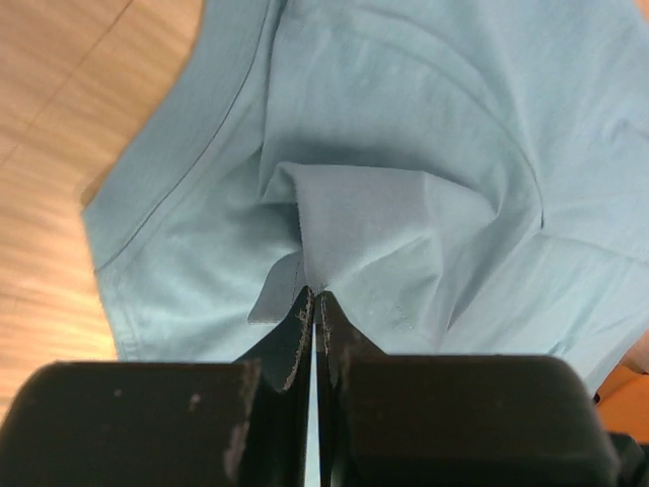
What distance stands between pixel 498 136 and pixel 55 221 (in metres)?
0.219

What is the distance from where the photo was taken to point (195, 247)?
0.589 feet

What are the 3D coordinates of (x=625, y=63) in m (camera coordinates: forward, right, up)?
(0.243, 0.185, 0.112)

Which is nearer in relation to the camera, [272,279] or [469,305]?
[272,279]

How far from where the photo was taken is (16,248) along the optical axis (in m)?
0.148

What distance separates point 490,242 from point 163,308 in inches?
8.03

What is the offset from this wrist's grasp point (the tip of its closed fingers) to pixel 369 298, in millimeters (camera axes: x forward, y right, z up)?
(84, 29, -13)

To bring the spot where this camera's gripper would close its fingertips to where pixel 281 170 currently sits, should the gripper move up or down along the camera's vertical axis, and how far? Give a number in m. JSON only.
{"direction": "up", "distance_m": 0.051}

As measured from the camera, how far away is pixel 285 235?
0.623 ft

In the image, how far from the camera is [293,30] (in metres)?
0.148

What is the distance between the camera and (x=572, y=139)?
0.256 m

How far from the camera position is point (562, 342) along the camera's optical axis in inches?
15.86

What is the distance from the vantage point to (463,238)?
250 mm

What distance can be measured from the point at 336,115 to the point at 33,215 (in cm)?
12.4

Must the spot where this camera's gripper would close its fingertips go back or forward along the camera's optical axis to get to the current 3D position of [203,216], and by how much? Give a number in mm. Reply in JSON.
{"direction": "forward", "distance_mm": 24}

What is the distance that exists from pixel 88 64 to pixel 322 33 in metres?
0.084

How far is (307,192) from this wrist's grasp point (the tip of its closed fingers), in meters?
0.050

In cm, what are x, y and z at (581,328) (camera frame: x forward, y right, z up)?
(40.7, 26.5, -8.5)

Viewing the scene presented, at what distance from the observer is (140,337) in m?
0.192

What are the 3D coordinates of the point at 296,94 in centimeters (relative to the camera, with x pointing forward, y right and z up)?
(16.1, -1.2, 6.1)

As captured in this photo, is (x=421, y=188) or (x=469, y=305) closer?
(x=421, y=188)

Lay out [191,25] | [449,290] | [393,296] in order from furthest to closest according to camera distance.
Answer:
[449,290], [393,296], [191,25]

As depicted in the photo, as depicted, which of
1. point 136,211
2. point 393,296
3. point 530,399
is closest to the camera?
point 530,399

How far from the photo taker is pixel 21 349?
0.556 feet

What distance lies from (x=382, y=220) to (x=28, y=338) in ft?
0.547

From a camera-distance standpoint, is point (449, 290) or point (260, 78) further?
point (449, 290)
